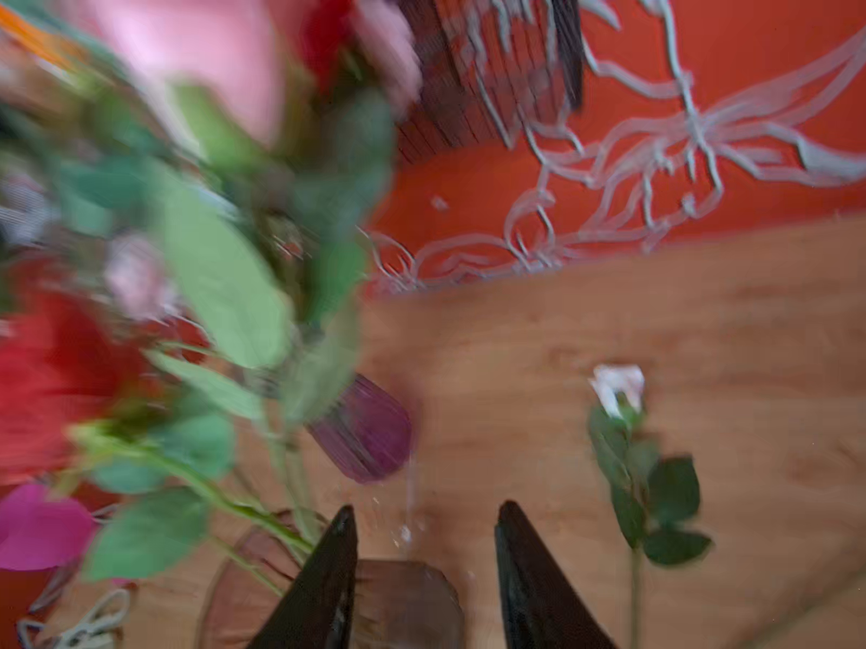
How far away from the viewer does the stem at pixel (248, 566) sit (centimeters)? Round it. Format: JSON
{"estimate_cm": 23}
How much should the claw move across and up or down to aim at the stem at pixel (248, 566) (centimeters)? Round it. Format: JSON Use signs: + is right and down.
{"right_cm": -11, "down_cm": 15}
What move in the plane at right angles to the fingers makes the tool tip face the flower at pixel (43, 379) head-on (centimeters)? Round it. Format: JSON Count right and down as positive.
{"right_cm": -14, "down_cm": -1}
how far do I still have to push forward to be even with the flower at pixel (43, 379)
(in centimeters) Round it. Format: JSON
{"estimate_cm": 5}
